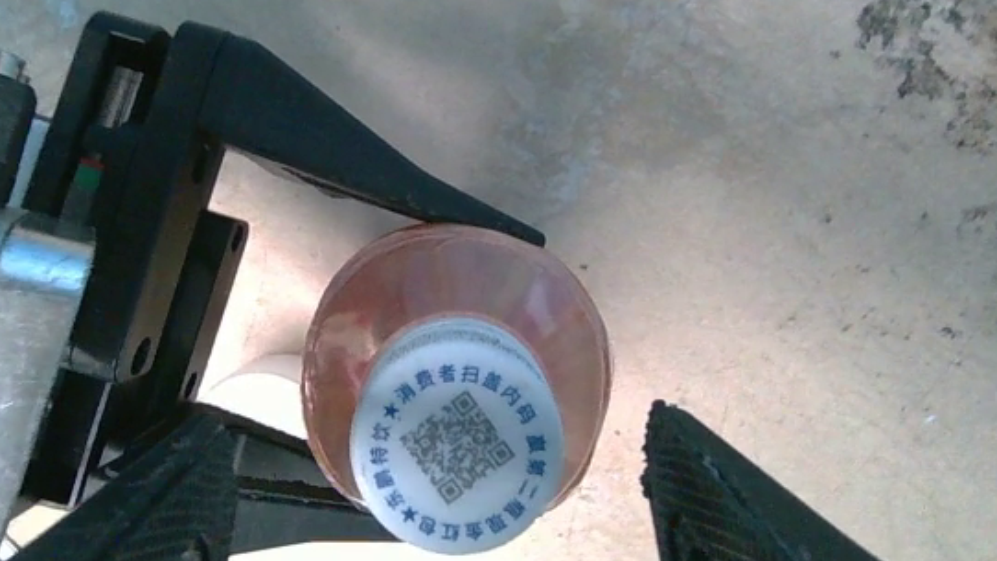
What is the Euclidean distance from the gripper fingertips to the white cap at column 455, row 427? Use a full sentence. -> The gap from the gripper tips to the white cap at column 455, row 427 is around 0.3 centimeters.
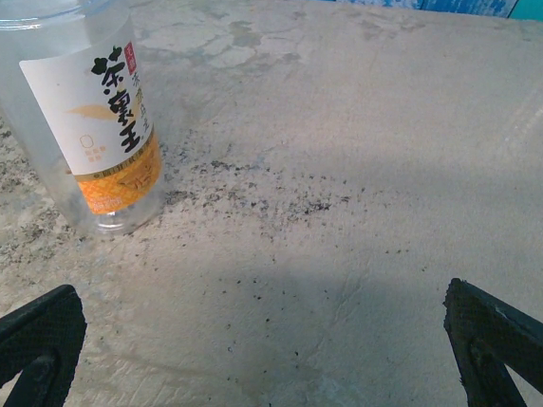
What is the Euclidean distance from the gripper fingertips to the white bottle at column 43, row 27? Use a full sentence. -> The gap from the gripper tips to the white bottle at column 43, row 27 is around 10.4 centimeters.
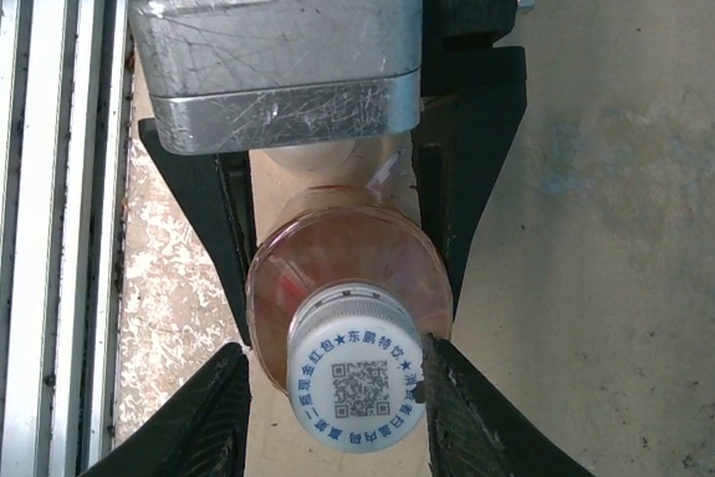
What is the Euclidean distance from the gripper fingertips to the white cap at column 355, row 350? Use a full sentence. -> The gap from the gripper tips to the white cap at column 355, row 350 is around 0.6 centimeters.
